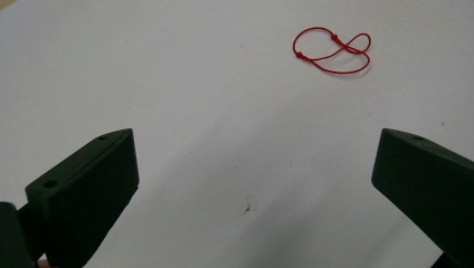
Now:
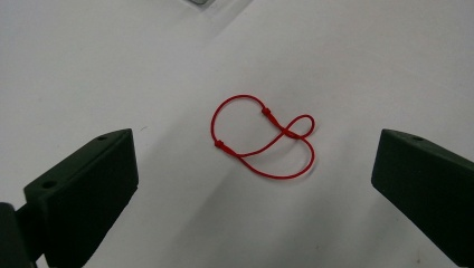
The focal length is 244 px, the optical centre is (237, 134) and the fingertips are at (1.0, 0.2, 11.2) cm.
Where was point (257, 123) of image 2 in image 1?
[327, 44]
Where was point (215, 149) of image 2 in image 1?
[295, 58]
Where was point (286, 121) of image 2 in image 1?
[348, 39]
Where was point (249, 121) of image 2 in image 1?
[321, 43]
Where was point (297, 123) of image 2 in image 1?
[357, 40]
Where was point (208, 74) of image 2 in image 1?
[290, 15]
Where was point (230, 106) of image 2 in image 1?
[307, 35]
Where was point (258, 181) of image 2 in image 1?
[325, 76]
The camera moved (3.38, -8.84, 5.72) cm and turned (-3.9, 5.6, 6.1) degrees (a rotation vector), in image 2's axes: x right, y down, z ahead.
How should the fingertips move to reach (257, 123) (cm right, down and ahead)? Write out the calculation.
Same point in image 1: (327, 44)
Lens distortion: small
Without the rotation = (327, 44) rotated by (3.9, -5.6, -6.1) degrees = (292, 20)
Disparity in y = 20 − 123 = -103 px
Pixels from centre = 20 − 134 = -114 px
Depth = (focal length × move down − pixels from centre × move ahead) ÷ disparity = (244 × (-8.84) − (-114) × 5.72) ÷ (-103) = (-2156.96 − (-652.08)) ÷ (-103) = -1504.88 ÷ (-103) = 14.6 cm
Right of the camera = (x − centre x) × depth ÷ focal length = (257 − 237) × 14.6 ÷ 244 = 1.2 cm
Down from the camera = (y − centre y) × depth ÷ focal length = (123 − 134) × 14.6 ÷ 244 = -0.7 cm
From the fingertips = (right, down, depth) − fingertips = (1.2, -0.7, 14.6) − (1.0, 0.2, 11.2) = (0.2, -0.9, 3.4) cm
Would the fingertips close on that exact spot? no
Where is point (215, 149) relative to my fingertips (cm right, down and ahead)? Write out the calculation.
Same point in image 1: (295, 58)
Lens distortion: small
Without the rotation = (295, 58) rotated by (3.9, -5.6, -6.1) degrees = (262, 36)
Disparity in y = 36 − 149 = -113 px
Pixels from centre = 36 − 134 = -98 px
Depth = (focal length × move down − pixels from centre × move ahead) ÷ disparity = (244 × (-8.84) − (-98) × 5.72) ÷ (-113) = (-2156.96 − (-560.56)) ÷ (-113) = -1596.4 ÷ (-113) = 14.1 cm
Right of the camera = (x − centre x) × depth ÷ focal length = (215 − 237) × 14.1 ÷ 244 = -1.3 cm
Down from the camera = (y − centre y) × depth ÷ focal length = (149 − 134) × 14.1 ÷ 244 = 0.9 cm
From the fingertips = (right, down, depth) − fingertips = (-1.3, 0.9, 14.1) − (1.0, 0.2, 11.2) = (-2.3, 0.7, 2.9) cm
Would the fingertips close on that exact spot? no
